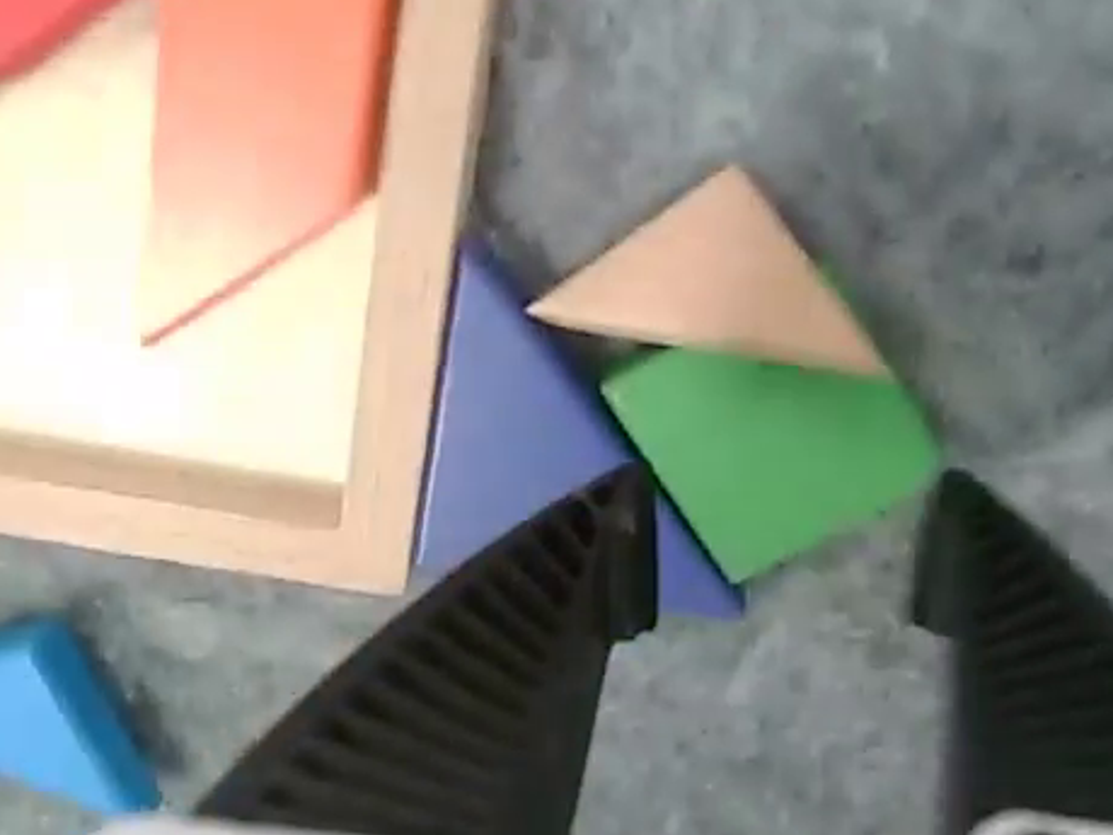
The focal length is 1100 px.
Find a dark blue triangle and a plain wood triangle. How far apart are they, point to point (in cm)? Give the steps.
Dark blue triangle: pixel (509, 434), depth ≈ 14.8 cm
Plain wood triangle: pixel (714, 284), depth ≈ 14.0 cm
Difference in the image plane ≈ 3.4 cm
Depth difference = 14.8 − 14.0 = 0.8 cm
Total distance = √(difference in the image plane² + depth difference²) = √(3.4² + 0.8²) = 3.5 cm
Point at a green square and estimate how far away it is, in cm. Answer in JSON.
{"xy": [770, 451], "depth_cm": 14.9}
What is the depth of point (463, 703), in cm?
8.8
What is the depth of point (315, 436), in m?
0.152
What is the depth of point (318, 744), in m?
0.082
